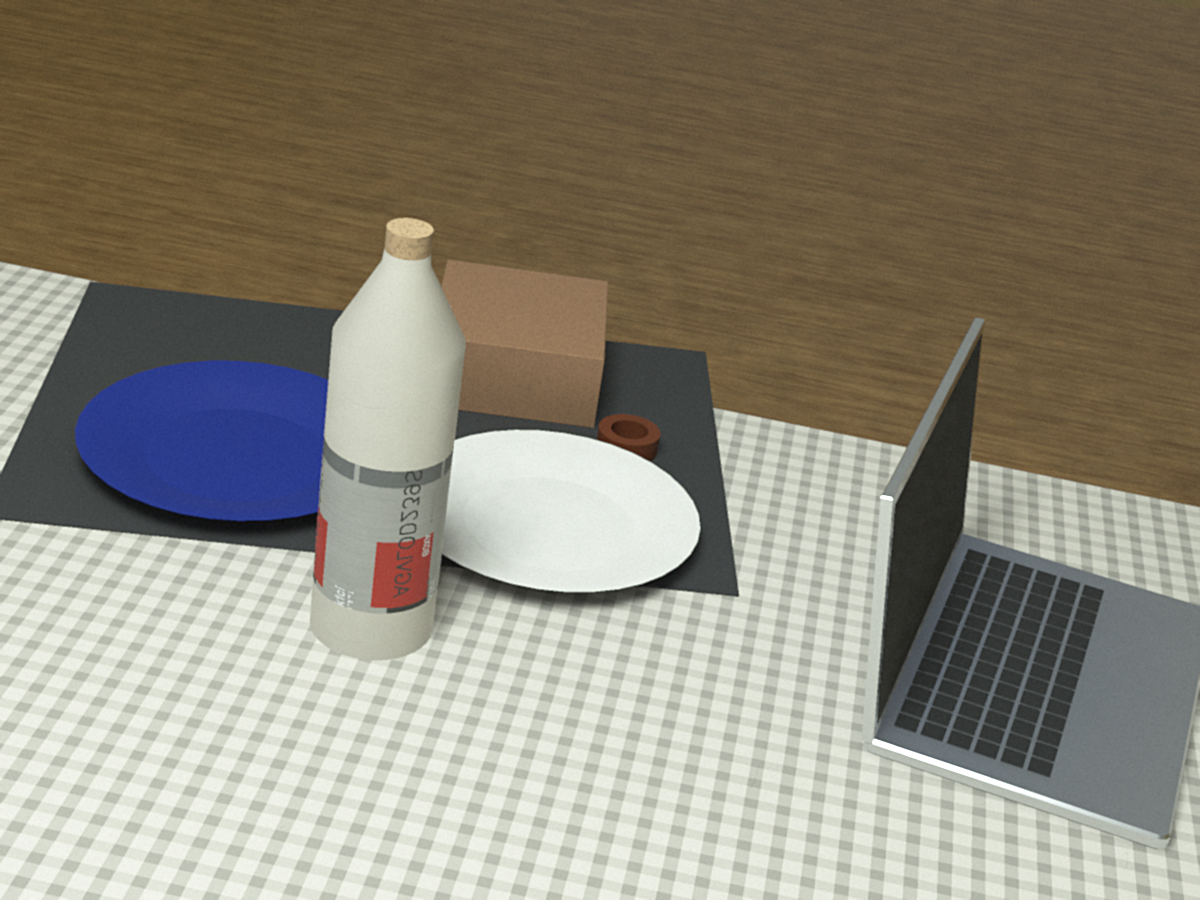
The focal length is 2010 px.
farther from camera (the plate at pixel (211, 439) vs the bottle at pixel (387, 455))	the plate
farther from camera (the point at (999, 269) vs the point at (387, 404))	the point at (999, 269)
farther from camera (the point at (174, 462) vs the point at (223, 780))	the point at (174, 462)
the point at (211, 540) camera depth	4.9 feet
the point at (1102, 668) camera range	4.9 feet
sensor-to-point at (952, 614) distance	5.0 feet
